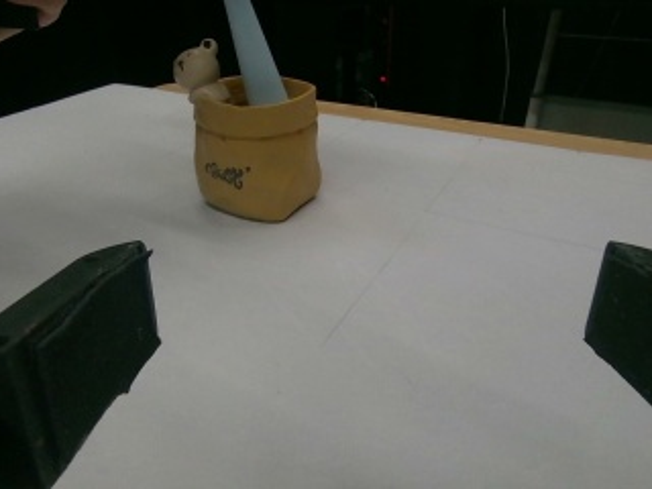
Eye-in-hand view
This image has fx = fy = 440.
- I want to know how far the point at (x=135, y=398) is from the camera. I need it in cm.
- 17.9 centimetres
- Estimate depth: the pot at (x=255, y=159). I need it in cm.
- 26.4 centimetres
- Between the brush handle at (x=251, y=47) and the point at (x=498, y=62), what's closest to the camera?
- The brush handle at (x=251, y=47)
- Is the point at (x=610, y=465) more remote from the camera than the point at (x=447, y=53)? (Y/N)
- N
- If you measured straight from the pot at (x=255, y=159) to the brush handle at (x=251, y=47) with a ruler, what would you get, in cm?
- 6.6 centimetres
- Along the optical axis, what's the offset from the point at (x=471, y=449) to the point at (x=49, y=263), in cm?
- 10.9 centimetres
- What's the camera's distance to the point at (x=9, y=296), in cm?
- 23.7 centimetres
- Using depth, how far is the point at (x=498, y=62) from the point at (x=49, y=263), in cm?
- 160.8 centimetres
